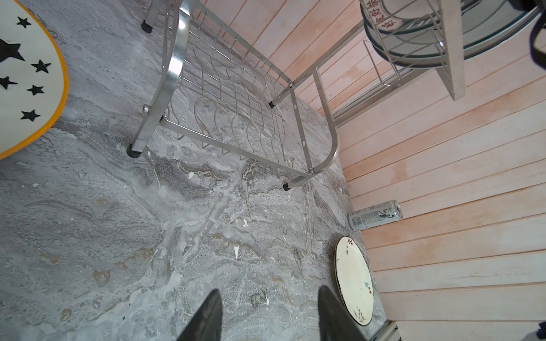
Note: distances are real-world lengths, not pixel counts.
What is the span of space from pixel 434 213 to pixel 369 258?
253 mm

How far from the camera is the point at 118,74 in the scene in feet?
0.97

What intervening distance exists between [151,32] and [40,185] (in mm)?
297

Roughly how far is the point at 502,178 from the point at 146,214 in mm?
850

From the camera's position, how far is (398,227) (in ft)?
2.34

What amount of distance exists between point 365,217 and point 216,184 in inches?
19.57

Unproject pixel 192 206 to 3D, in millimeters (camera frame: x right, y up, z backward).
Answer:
(-117, -50, -300)

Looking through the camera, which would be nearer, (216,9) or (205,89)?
(205,89)

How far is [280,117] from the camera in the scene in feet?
1.97

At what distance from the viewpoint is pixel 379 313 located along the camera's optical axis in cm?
60.4

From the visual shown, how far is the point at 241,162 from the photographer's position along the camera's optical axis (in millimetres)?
411

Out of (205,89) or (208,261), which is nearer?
(208,261)

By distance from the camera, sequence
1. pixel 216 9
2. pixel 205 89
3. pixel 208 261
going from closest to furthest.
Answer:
pixel 208 261, pixel 205 89, pixel 216 9

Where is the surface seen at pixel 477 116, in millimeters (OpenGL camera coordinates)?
(611, 150, -639)

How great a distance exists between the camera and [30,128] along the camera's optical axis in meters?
0.19

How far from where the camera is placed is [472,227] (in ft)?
1.96

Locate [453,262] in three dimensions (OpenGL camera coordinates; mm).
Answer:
(528, -253, -606)

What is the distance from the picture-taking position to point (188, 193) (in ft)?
0.99

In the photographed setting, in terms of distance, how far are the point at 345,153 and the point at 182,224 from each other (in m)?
0.76

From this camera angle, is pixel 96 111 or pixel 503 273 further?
pixel 503 273

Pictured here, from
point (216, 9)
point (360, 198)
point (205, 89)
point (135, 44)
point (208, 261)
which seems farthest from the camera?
point (360, 198)

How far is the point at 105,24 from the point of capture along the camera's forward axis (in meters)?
0.31

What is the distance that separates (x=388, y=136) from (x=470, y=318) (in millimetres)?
559
